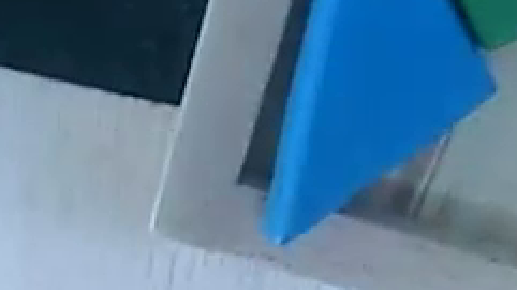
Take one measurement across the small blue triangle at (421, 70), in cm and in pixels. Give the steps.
Physical size ≈ 2.5 cm
Edges: (303, 42), (495, 88)
Size in the image = sqrt((495 - 303)^2 + (88 - 42)^2) = 197 px
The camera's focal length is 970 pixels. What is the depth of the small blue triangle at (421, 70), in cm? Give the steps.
Depth = focal length * physical size / size in the image = 970 * 2.5 / 197 = 12.3 cm
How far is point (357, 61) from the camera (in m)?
0.119
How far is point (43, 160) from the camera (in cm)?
13.6
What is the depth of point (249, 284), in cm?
14.3
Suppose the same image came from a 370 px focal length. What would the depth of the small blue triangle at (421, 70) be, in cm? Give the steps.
Depth = focal length * physical size / size in the image = 370 * 2.5 / 197 = 4.7 cm
